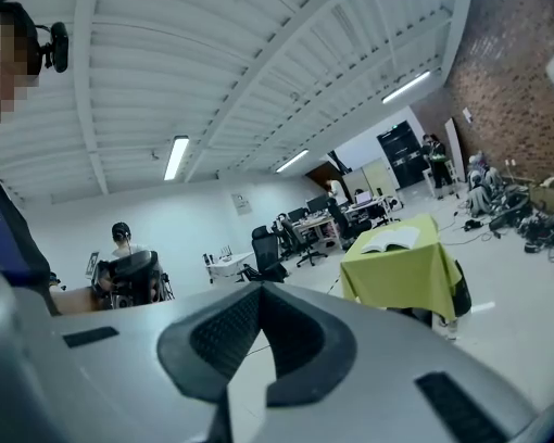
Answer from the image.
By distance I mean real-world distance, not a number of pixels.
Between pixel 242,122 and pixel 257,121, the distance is 0.32 m.
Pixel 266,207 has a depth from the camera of 4.99 m.
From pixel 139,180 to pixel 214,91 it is 2.63 m.
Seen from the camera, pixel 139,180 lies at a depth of 2.82 m.
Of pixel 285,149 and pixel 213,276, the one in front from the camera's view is pixel 213,276.
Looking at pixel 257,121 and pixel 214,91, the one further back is pixel 257,121.
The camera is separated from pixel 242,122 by 2.59 m.
